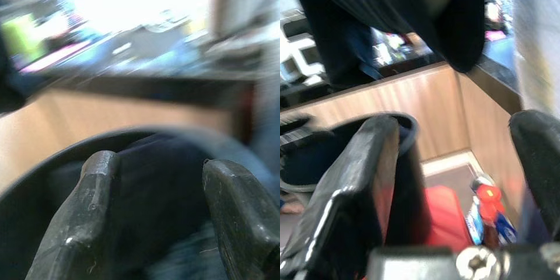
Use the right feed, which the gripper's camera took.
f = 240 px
i need the depth for the point at (481, 22)
Answer in a sentence.
In this image, the depth of the point at (481, 22) is roughly 11.6 inches.
Could you work out the distance between the red stool at (443, 213) and the bottle at (485, 213)? Answer in a sentence.
The red stool at (443, 213) and the bottle at (485, 213) are 15.7 inches apart.
Is the bottle at (485, 213) or is the red stool at (443, 213) the farther one from the camera? Answer in a sentence.
In this photo, of the bottle at (485, 213) and the red stool at (443, 213), the more distant one is the bottle.
